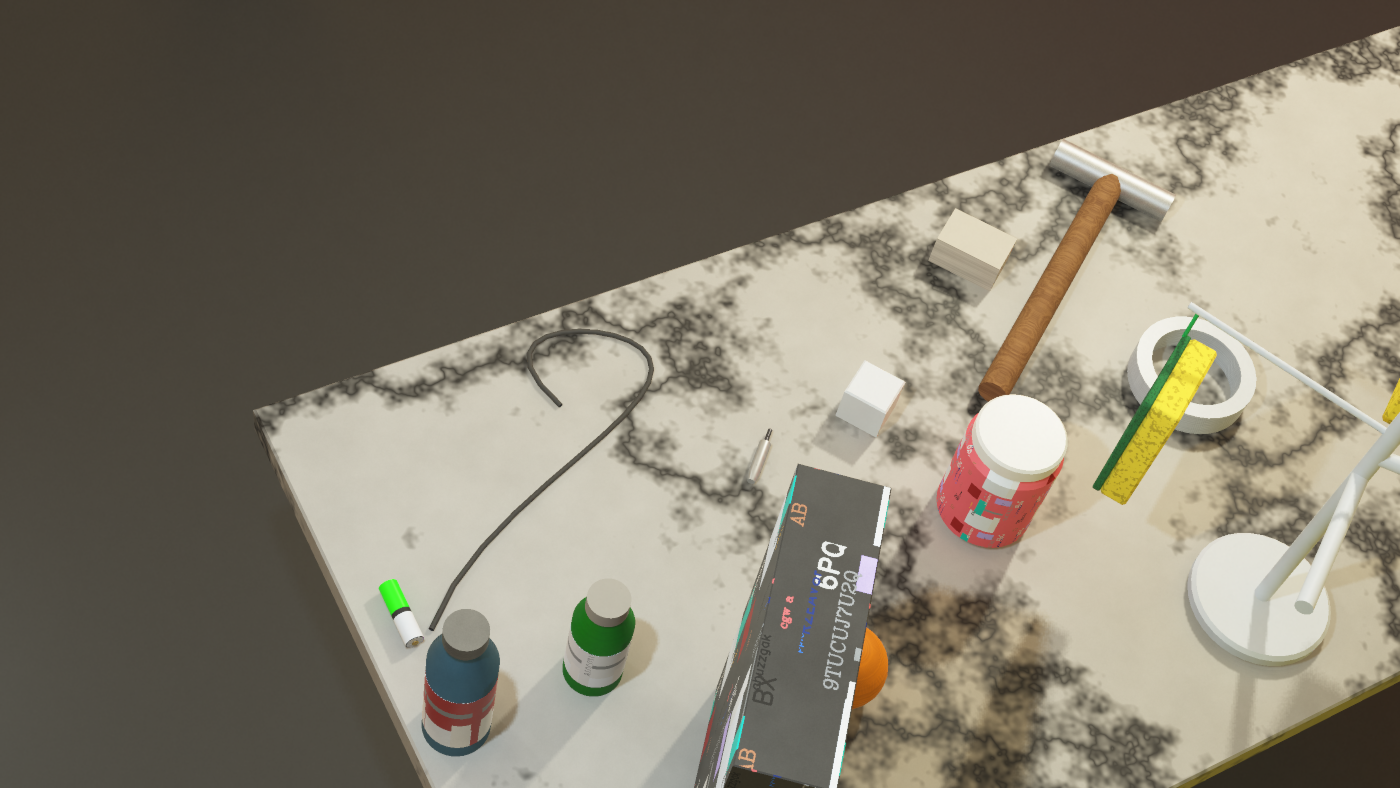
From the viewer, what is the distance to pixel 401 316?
2.306 metres

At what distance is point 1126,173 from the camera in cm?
169.0

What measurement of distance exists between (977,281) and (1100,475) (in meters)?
0.300

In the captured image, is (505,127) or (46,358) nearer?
(46,358)

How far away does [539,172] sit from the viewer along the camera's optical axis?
2.462 m

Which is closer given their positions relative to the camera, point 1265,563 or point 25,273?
point 1265,563

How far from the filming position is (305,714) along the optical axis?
2.007 m

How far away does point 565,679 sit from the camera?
4.486ft

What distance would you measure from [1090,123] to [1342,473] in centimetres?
116.9

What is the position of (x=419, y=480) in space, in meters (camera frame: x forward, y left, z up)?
(1.442, 0.210, -0.065)

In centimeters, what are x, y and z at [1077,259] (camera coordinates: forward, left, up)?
(163.0, -32.0, 11.4)

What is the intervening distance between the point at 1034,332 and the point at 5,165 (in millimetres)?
1374

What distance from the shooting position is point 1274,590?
1463 mm

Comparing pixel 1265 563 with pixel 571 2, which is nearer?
pixel 1265 563

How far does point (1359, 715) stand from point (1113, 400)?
2.704 feet

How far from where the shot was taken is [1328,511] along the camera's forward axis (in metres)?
1.370

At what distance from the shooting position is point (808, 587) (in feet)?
3.563
